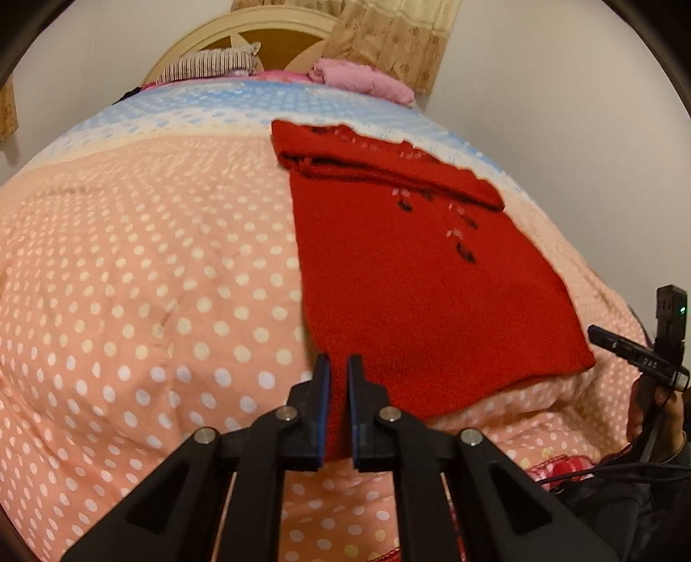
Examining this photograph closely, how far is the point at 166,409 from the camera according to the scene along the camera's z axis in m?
0.13

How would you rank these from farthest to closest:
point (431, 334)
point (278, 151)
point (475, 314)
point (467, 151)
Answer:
point (467, 151) > point (278, 151) > point (475, 314) > point (431, 334)

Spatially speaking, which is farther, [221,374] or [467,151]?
[467,151]

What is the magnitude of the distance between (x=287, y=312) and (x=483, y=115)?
2.47 meters

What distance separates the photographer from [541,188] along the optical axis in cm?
130.4

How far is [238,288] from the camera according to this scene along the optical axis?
0.580 ft

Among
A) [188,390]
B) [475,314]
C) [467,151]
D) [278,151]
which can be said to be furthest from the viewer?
[467,151]

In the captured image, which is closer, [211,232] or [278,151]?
[211,232]

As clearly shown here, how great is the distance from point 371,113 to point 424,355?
0.87 meters

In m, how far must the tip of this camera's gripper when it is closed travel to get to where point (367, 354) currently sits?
0.03

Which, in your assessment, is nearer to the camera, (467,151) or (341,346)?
(341,346)

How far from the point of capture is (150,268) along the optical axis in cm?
16.7

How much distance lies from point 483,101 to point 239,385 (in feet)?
8.49

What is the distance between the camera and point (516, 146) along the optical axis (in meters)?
1.41

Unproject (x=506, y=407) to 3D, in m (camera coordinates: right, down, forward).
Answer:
(0.152, 0.100, 0.190)

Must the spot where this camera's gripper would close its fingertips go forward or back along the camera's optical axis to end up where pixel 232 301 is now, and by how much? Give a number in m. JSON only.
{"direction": "forward", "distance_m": 0.039}

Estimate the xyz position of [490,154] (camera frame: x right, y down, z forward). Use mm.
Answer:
(1233, -1156, 1671)

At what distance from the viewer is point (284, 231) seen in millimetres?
224

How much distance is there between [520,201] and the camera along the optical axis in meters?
0.55

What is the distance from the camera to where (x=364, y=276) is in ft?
0.65

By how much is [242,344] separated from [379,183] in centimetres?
25.9

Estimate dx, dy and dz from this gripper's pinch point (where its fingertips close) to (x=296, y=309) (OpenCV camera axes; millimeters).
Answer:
(-28, -26, 49)

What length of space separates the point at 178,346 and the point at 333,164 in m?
0.27

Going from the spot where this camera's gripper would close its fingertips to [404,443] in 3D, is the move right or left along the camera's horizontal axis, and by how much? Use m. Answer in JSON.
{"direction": "right", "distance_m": 0.019}

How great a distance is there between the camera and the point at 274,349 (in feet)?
0.52

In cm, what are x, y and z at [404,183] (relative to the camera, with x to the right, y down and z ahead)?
(8.6, -15.0, 32.2)

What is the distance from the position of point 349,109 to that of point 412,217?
67.6cm
